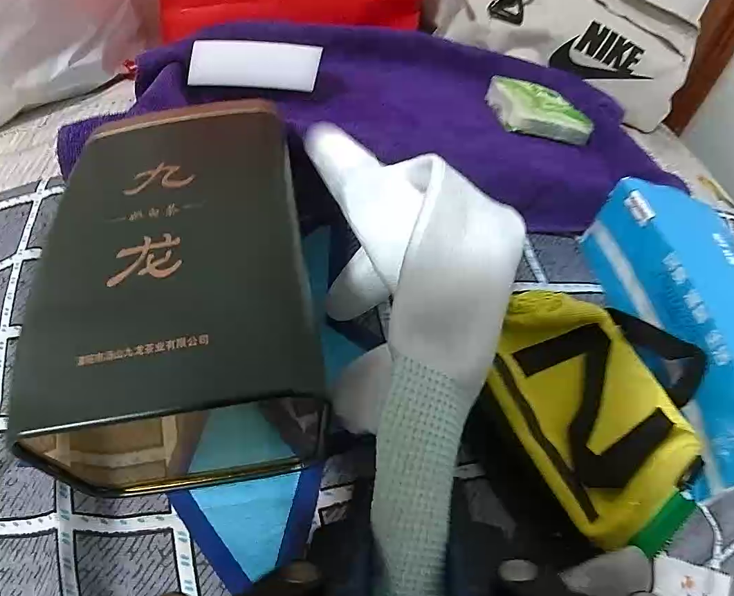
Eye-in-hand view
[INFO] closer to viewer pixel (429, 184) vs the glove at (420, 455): the glove at (420, 455)
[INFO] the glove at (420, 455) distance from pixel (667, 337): 11.9 cm
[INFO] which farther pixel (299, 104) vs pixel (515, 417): pixel (299, 104)
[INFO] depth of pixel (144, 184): 10.8 cm
